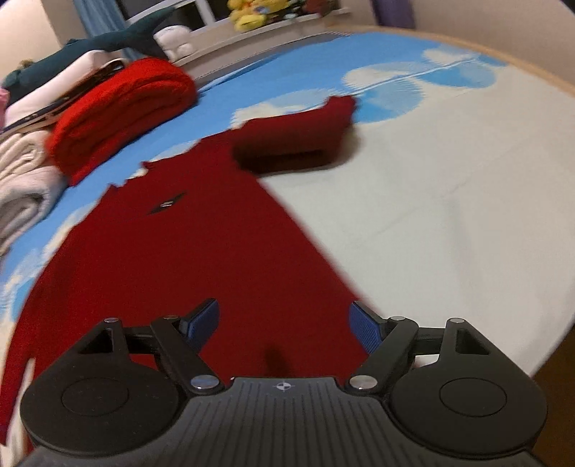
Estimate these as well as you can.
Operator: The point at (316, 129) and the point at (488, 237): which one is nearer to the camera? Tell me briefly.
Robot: The point at (488, 237), I think.
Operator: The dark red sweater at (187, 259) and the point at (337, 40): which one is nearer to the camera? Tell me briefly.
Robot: The dark red sweater at (187, 259), I think.
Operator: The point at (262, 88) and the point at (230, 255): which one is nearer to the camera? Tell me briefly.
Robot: The point at (230, 255), I think.
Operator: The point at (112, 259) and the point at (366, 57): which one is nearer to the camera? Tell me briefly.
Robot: The point at (112, 259), I think.
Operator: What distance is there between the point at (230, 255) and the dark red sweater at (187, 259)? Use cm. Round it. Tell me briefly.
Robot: Approximately 5 cm.
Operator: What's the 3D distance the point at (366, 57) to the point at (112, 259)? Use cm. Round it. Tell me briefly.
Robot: approx 91 cm
